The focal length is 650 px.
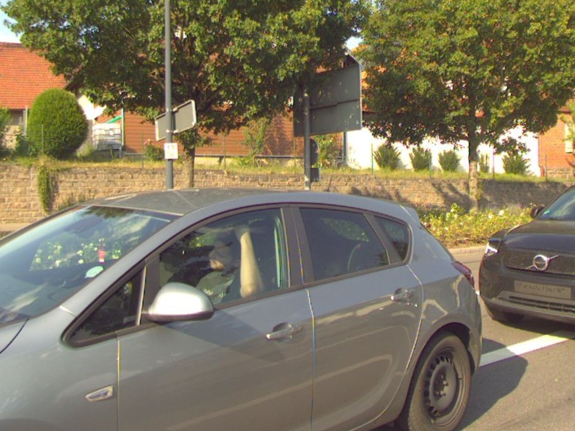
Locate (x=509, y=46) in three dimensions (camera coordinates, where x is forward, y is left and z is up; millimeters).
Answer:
(17873, -6067, 4445)

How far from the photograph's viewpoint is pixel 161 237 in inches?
109

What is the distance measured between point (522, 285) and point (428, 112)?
39.1ft

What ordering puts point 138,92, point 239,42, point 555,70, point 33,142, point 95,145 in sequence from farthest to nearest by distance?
1. point 95,145
2. point 33,142
3. point 555,70
4. point 138,92
5. point 239,42

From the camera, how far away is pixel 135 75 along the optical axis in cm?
1273

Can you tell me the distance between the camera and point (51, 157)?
22.4 m

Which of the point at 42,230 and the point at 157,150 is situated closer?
the point at 42,230

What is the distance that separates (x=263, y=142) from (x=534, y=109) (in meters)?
11.5

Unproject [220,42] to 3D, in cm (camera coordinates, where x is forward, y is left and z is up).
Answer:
(1233, 129, 321)

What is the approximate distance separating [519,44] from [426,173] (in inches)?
433

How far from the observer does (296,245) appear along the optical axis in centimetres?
332

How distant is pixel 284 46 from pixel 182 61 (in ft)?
8.04

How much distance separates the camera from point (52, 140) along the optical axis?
71.9ft

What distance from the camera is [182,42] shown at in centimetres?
1477

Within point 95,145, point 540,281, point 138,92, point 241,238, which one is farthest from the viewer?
point 95,145

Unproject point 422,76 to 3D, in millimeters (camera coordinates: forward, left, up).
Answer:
(17018, -3515, 3499)

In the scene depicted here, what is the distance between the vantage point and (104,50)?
12.1 meters

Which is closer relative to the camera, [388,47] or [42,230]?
[42,230]

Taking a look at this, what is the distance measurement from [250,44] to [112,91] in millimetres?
3487

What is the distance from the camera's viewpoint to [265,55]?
12.0 m

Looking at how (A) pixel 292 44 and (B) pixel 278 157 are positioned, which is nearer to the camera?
(A) pixel 292 44

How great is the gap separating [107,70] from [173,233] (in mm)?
11557

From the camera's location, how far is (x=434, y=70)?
17.4 metres
